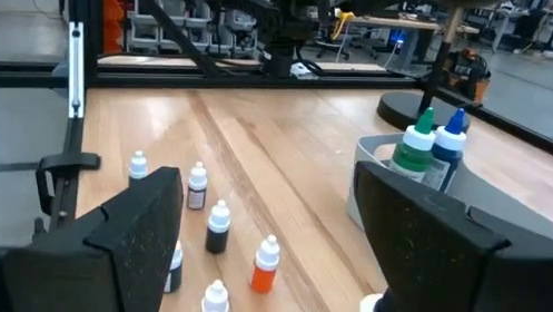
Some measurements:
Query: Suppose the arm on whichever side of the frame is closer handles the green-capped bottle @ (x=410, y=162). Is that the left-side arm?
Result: no
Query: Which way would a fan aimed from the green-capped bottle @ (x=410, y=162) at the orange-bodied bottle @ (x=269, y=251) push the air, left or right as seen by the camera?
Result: left
